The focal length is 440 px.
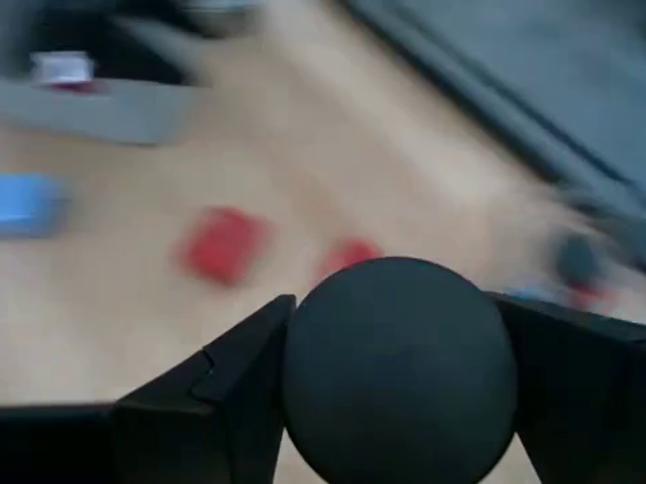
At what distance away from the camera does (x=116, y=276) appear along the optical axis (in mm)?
356

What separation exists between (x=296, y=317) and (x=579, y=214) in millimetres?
436

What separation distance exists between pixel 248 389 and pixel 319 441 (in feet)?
0.056

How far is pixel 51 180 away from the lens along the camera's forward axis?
395mm

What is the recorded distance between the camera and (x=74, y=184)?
397mm

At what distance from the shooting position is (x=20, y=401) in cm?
30.3

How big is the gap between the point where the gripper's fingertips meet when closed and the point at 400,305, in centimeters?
2.7

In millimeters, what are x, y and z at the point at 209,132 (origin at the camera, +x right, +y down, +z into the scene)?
(-112, -109, 444)

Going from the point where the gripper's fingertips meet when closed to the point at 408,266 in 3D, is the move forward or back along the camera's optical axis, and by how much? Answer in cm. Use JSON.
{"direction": "back", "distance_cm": 2.0}

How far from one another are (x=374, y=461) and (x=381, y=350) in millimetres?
19

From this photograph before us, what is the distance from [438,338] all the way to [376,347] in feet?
0.038

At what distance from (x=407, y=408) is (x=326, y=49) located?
0.528 metres

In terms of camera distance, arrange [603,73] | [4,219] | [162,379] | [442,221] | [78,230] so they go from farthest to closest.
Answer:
1. [603,73]
2. [442,221]
3. [78,230]
4. [4,219]
5. [162,379]

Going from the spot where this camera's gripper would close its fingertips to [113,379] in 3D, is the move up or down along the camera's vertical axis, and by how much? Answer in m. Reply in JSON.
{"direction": "down", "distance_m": 0.078}

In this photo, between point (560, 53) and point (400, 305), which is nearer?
point (400, 305)

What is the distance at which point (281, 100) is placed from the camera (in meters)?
0.478

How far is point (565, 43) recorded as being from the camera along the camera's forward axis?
2054mm

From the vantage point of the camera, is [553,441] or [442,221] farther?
[442,221]

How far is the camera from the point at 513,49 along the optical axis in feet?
6.516

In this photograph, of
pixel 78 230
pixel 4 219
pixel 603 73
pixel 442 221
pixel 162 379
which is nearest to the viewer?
pixel 162 379

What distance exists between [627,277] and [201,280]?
385 mm

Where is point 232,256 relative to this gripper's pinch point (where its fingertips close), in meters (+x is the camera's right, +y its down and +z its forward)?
(-0.088, -0.008, 0.239)

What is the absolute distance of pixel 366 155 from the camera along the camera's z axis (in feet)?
1.470

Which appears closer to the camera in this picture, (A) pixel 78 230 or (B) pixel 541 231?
(A) pixel 78 230

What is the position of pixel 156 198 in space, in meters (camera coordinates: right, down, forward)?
(-0.147, -0.039, 0.398)

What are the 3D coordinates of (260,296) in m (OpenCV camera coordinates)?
(-0.050, 0.044, 0.357)

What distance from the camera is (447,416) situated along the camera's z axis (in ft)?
0.244
